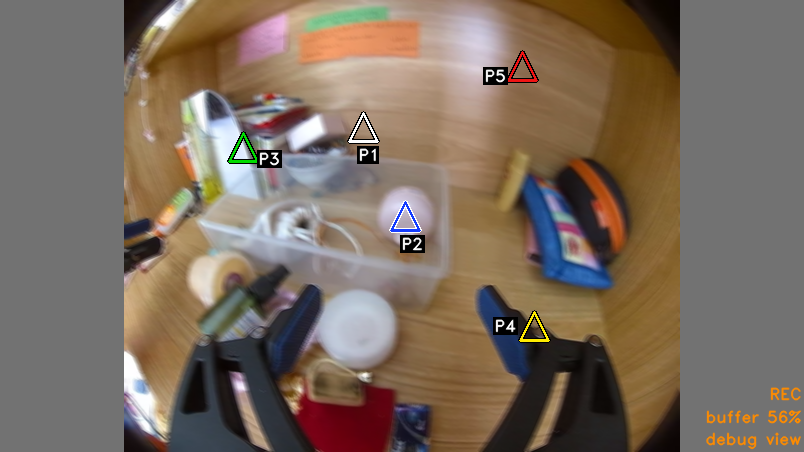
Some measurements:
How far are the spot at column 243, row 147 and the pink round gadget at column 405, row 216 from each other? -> My estimate is 0.272 m.
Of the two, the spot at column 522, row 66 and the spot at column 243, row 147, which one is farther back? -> The farther one is the spot at column 243, row 147.
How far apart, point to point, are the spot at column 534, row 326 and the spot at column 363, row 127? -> Somewhere around 0.374 m.
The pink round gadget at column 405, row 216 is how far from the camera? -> I'd estimate 0.216 m.
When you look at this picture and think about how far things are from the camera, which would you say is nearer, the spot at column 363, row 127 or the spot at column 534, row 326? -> The spot at column 534, row 326 is closest.
